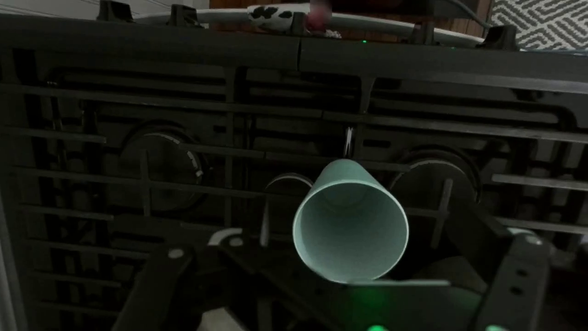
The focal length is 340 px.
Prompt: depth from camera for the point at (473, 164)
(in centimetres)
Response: 41.3 cm.

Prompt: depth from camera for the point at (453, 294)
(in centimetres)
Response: 9.2 cm.

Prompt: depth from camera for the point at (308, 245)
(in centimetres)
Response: 28.6 cm.

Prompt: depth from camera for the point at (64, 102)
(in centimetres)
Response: 41.8 cm.

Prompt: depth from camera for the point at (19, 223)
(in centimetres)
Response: 44.9 cm.

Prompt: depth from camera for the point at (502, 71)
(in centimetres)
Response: 33.8 cm.

